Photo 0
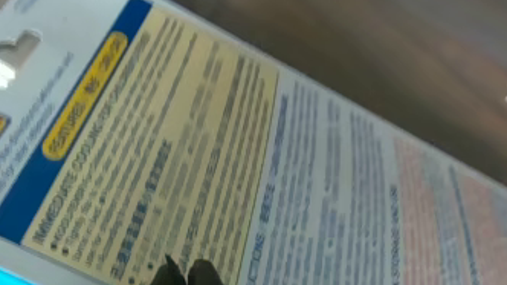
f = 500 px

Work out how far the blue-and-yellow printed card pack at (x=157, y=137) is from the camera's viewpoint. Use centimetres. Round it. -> 13
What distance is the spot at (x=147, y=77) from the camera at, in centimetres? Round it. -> 14
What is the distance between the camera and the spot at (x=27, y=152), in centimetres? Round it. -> 11
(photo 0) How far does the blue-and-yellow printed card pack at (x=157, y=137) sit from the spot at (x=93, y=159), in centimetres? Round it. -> 2
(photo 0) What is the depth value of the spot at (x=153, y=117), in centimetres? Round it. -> 13
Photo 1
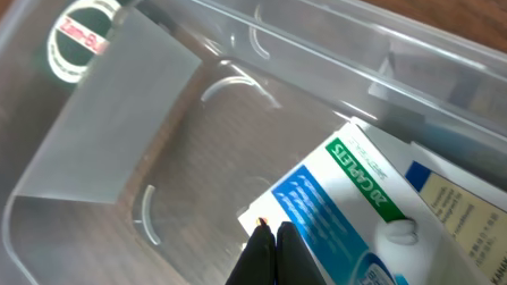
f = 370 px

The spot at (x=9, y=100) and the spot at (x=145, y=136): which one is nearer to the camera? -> spot at (x=145, y=136)
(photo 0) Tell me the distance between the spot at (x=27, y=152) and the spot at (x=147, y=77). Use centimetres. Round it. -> 4
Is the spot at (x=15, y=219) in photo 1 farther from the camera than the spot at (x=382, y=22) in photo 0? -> Yes.
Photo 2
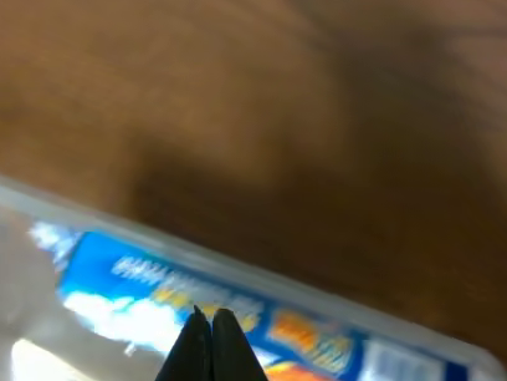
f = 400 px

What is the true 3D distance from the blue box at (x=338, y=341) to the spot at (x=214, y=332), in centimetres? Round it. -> 10
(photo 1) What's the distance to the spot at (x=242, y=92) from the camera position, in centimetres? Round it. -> 20
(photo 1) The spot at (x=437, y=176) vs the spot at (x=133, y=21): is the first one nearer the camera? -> Yes.
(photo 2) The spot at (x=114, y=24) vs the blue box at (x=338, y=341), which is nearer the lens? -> blue box at (x=338, y=341)
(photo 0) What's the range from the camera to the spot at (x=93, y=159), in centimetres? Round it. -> 12
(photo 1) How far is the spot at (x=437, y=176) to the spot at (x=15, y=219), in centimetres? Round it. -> 25
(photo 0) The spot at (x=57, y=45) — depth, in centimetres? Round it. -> 13
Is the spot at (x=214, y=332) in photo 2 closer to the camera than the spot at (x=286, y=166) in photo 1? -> Yes.
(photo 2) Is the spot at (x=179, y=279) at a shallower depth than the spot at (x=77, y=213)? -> Yes.
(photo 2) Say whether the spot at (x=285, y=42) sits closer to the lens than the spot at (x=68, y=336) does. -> No.
